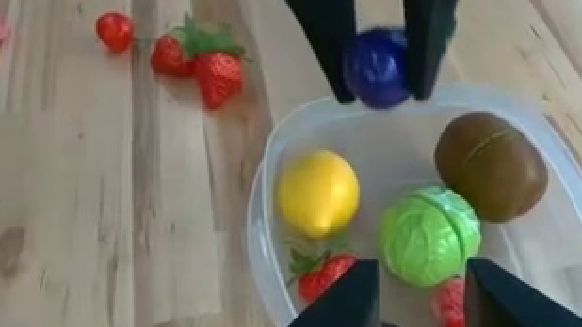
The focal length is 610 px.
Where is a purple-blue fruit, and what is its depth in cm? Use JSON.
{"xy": [377, 64], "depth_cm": 26.3}
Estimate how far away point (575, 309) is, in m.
0.325
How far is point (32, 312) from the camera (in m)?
0.304
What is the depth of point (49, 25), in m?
0.441
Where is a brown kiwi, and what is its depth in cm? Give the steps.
Location: (490, 164)
Opposite edges: (447, 124), (533, 205)
Span in pixels = sqrt((533 - 447)^2 + (205 - 124)^2) = 118 px
Real span: about 6.4 cm
Depth = focal length * real span / span in pixels = 610 * 6.4 / 118 = 33.1 cm
